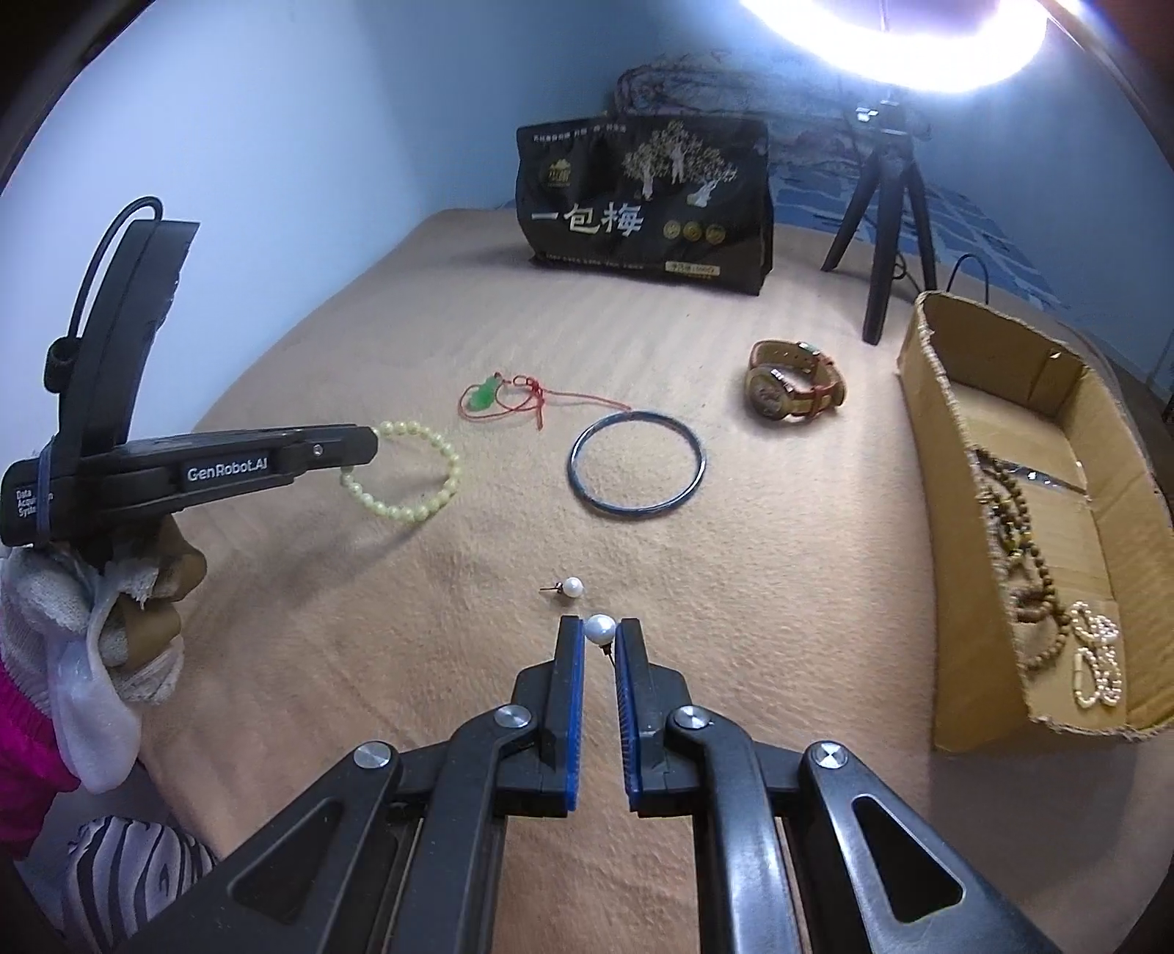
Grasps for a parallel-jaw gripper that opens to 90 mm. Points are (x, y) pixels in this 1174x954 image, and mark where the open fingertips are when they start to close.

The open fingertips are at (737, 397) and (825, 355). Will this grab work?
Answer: Yes

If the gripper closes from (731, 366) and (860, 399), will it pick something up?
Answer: Yes

